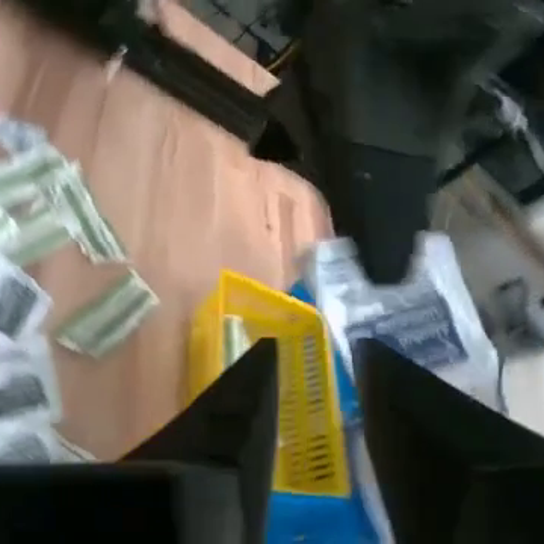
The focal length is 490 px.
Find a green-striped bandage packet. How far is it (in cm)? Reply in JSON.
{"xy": [97, 327], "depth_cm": 32.6}
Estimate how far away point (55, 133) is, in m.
0.38
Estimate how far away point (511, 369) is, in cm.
29.4
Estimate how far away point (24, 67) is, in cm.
39.4
